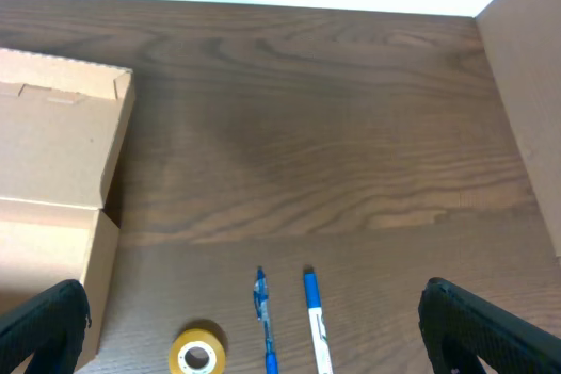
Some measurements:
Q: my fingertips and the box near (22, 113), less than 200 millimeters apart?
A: Nope.
